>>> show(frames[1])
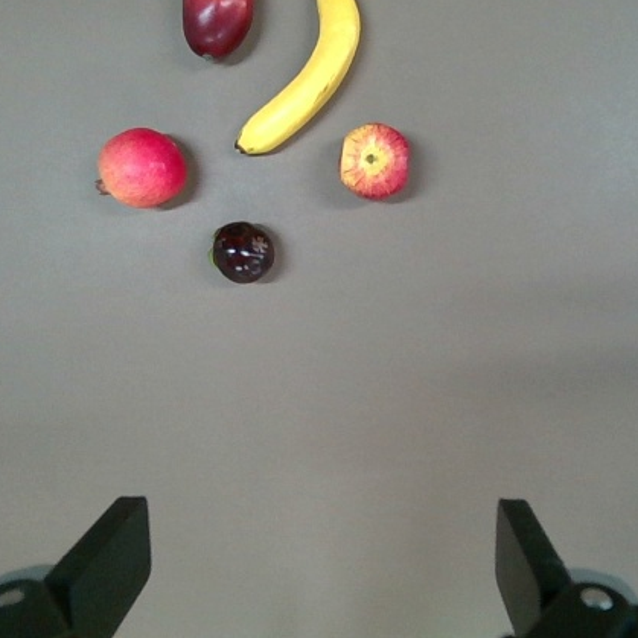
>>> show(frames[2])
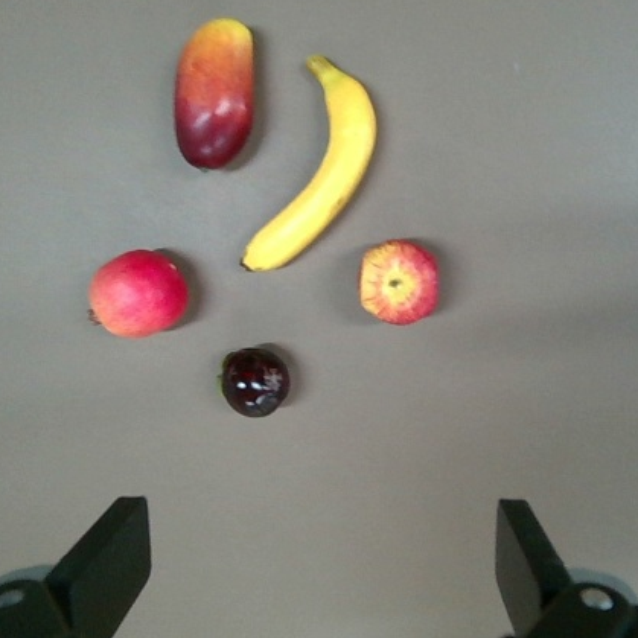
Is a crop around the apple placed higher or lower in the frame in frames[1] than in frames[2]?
Higher
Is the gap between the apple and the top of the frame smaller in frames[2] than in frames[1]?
No
